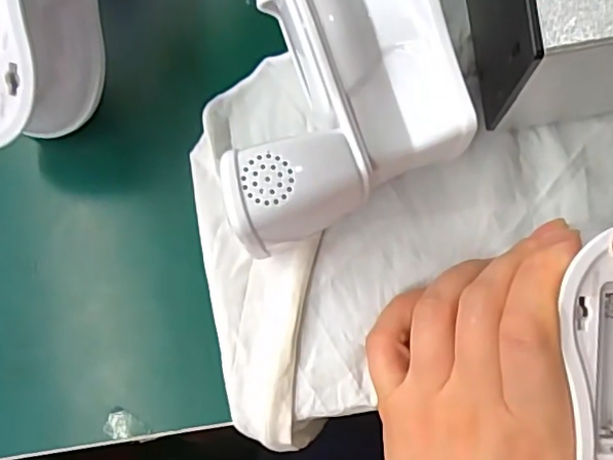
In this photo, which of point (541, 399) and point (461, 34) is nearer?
point (541, 399)

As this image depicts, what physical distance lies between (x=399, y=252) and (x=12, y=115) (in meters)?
0.165

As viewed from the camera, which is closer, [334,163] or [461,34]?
[334,163]

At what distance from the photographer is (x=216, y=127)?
27.8 centimetres

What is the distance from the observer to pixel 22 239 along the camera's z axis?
44.5cm

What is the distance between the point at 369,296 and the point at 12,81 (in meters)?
0.163

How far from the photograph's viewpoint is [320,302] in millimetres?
268

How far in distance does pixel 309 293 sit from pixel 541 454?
0.385 ft

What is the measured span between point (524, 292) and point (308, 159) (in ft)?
0.289

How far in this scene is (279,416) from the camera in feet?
0.850

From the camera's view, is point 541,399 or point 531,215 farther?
point 531,215

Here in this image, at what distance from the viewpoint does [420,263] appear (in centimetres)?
26.4

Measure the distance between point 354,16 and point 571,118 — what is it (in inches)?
4.30

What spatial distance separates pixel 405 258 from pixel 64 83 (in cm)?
16.3

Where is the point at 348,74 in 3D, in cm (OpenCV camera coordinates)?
(1.5, -5.4, 22.3)

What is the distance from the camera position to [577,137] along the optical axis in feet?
0.872

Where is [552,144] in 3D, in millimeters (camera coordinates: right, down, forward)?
(108, -36, 267)

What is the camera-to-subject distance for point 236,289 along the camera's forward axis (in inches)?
10.53

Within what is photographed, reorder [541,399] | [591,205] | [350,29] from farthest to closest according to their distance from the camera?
[591,205] → [350,29] → [541,399]

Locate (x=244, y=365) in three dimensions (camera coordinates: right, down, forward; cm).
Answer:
(-2.7, 6.1, 26.3)

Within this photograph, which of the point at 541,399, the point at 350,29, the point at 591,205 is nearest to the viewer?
the point at 541,399

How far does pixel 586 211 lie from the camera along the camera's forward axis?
0.853 feet

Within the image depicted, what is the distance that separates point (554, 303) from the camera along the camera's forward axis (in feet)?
0.657
